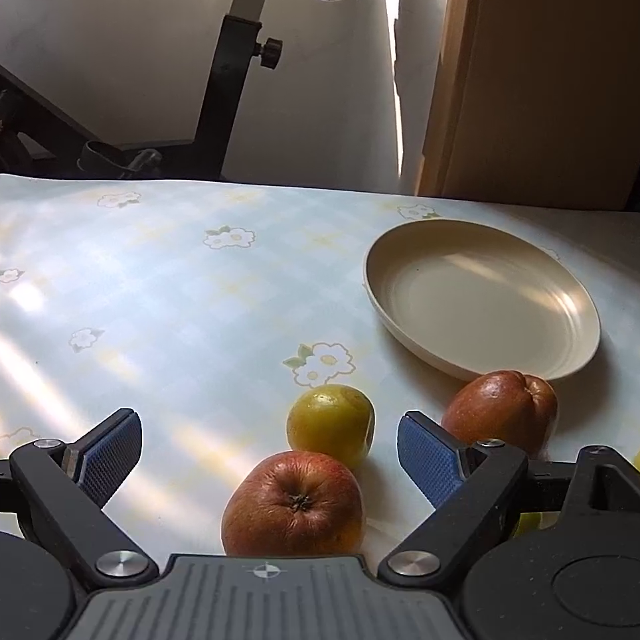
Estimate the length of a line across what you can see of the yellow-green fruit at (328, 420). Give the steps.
Actual size ≈ 4.5 cm
Edges: (291, 407), (373, 437)
Apparent size = sqrt((373 - 291)^2 + (437 - 407)^2) = 87 px
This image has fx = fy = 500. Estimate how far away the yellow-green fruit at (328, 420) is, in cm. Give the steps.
Depth = focal length * actual size / apparent size = 500 * 4.5 / 87 = 25.9 cm
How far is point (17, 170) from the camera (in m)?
0.817
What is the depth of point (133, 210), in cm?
46.8
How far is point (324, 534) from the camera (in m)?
0.180
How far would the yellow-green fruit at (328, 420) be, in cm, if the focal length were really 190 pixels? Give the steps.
Depth = focal length * actual size / apparent size = 190 * 4.5 / 87 = 9.8 cm
